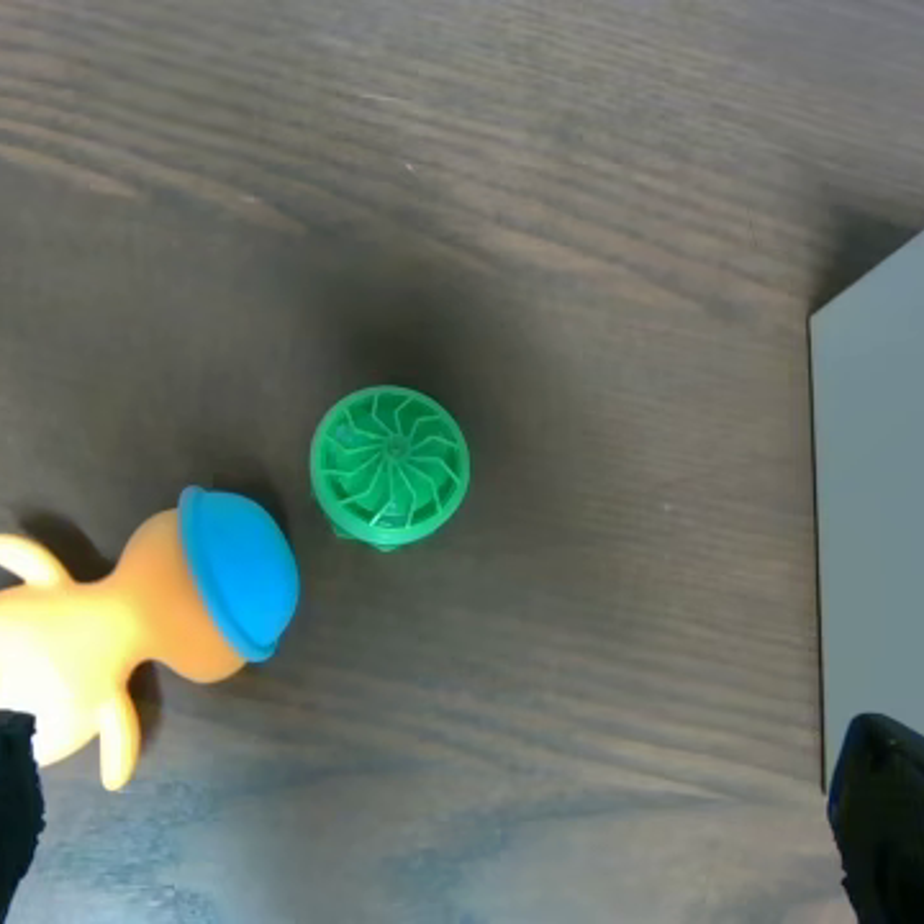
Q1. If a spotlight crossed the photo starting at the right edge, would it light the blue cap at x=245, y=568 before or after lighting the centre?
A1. after

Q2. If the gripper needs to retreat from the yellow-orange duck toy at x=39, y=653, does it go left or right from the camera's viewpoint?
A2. right

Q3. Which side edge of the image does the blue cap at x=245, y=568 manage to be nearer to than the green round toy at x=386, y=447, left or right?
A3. left

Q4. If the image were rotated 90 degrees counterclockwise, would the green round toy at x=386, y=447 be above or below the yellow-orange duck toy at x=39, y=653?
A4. above

